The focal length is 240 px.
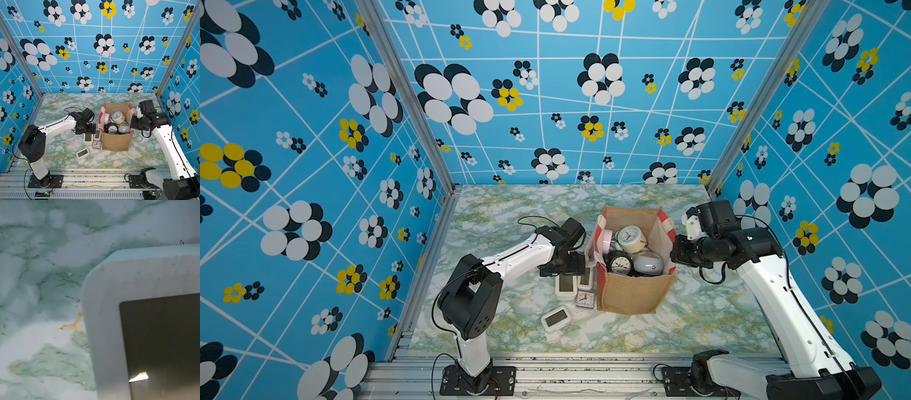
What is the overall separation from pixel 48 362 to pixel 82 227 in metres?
0.075

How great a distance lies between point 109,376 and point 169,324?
32 millimetres

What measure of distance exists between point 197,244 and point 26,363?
11.6 cm

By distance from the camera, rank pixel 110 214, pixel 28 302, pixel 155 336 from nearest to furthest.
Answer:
1. pixel 155 336
2. pixel 110 214
3. pixel 28 302

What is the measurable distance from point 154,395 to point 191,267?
0.054 metres

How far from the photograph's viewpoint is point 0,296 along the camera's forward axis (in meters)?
0.151

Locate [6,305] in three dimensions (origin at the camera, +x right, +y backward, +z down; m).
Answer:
(-0.045, -0.152, 0.003)

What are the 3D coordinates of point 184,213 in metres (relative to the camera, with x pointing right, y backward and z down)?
(0.044, -0.121, -0.043)

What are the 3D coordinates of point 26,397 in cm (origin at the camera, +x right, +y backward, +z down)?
(-3.9, -16.6, 5.4)

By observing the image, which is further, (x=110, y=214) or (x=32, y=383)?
(x=32, y=383)

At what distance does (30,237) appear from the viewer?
140 millimetres

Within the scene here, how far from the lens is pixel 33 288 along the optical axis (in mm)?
147

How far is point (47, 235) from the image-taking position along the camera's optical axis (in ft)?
0.451

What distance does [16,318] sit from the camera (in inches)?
6.02

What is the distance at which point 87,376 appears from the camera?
0.156 meters

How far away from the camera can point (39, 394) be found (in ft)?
0.539

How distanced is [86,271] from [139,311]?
0.053 m

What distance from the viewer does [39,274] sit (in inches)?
5.67

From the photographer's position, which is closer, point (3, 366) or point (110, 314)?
point (110, 314)

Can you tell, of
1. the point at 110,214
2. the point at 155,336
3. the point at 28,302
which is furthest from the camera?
the point at 28,302

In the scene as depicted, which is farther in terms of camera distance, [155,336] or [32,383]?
[32,383]

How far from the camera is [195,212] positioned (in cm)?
11.9

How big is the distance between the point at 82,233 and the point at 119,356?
0.213 feet
